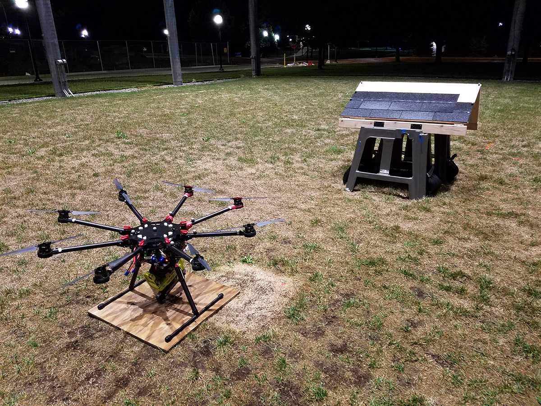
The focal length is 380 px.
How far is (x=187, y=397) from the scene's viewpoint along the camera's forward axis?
2439mm

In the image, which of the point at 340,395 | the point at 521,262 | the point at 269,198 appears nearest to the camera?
the point at 340,395

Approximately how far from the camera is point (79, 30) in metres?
51.2

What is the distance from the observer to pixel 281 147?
8.12 meters

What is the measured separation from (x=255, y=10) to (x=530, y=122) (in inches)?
727

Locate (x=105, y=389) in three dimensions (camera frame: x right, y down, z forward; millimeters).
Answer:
(-1101, 1242, 2502)

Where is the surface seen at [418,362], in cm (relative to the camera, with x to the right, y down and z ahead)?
(104, 112, 266)

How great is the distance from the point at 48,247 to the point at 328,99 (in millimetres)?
12777

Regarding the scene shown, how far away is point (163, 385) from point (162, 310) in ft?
2.43

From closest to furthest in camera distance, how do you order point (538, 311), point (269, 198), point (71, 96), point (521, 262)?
point (538, 311)
point (521, 262)
point (269, 198)
point (71, 96)

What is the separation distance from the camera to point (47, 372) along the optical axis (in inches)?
104

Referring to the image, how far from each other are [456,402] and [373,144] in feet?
14.0

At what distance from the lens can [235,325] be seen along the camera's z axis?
3.05 m

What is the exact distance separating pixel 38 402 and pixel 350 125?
15.3 feet

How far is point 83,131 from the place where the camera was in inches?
376

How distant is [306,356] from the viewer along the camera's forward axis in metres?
2.73

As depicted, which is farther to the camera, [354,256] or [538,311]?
[354,256]

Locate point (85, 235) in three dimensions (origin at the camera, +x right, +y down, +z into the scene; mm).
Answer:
(-2242, 397, 4559)

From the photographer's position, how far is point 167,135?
9.30 meters

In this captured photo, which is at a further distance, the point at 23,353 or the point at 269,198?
the point at 269,198

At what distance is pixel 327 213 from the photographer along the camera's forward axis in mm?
5027

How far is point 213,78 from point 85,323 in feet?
75.7

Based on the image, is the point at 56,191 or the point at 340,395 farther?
the point at 56,191
